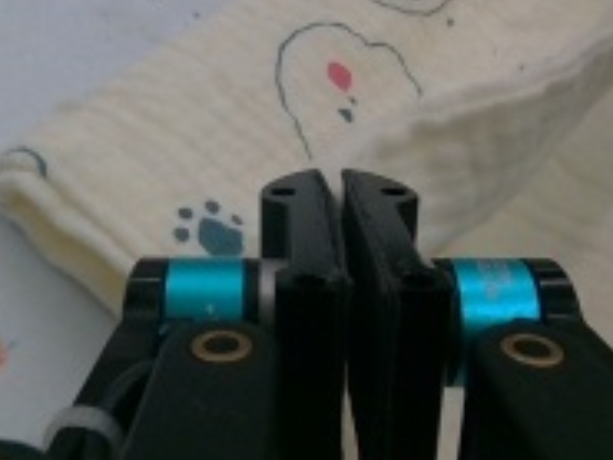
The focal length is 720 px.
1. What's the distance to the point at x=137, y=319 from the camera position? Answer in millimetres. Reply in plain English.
The camera is separated from the point at x=137, y=319 by 81 mm.
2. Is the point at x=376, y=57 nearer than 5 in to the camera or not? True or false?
false
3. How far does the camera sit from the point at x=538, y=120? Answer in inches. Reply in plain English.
The point at x=538, y=120 lies at roughly 6.9 in from the camera.
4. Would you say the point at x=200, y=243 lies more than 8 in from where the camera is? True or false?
false
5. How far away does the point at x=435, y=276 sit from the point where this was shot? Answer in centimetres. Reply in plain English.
From the lens, the point at x=435, y=276 is about 8.1 cm away.
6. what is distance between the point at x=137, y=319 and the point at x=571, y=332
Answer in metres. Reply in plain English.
Measured in 3D, the distance from the point at x=137, y=319 to the point at x=571, y=332 is 0.047 m.
